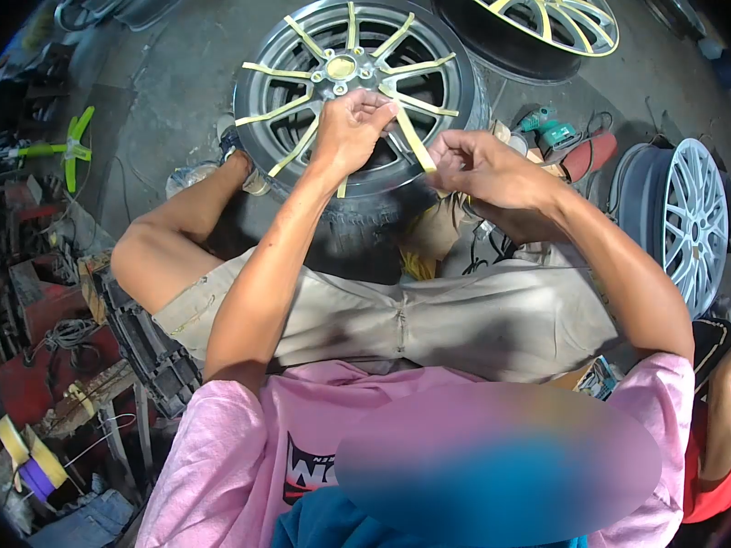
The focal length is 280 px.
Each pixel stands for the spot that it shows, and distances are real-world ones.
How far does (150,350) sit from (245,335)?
0.56m

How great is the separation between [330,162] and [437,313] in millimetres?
205

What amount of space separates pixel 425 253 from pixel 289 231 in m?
0.48

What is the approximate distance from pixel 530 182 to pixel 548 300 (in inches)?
5.57

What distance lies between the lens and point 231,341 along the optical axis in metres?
0.26

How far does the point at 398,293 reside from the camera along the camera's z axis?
363mm

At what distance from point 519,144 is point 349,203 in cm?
42.6

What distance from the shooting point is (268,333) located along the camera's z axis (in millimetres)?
281

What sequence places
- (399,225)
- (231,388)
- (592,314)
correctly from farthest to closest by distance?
(399,225) > (592,314) > (231,388)

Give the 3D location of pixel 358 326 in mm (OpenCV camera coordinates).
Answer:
(-9, 65, 343)

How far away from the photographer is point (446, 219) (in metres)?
0.64

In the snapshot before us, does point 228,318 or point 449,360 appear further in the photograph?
point 449,360

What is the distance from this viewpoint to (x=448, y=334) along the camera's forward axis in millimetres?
311

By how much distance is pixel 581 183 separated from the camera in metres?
0.58

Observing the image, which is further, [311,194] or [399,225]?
[399,225]

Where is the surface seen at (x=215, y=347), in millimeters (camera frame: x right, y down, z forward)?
(-158, 75, 257)

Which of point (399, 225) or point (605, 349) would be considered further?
point (399, 225)

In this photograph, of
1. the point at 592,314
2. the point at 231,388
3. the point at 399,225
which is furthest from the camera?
the point at 399,225

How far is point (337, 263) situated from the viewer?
28.45 inches

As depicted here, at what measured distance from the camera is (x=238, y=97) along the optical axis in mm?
423

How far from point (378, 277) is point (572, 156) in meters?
0.64

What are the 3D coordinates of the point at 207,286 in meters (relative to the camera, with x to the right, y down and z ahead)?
(-0.212, 0.016, 0.334)

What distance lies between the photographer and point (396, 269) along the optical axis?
0.70m
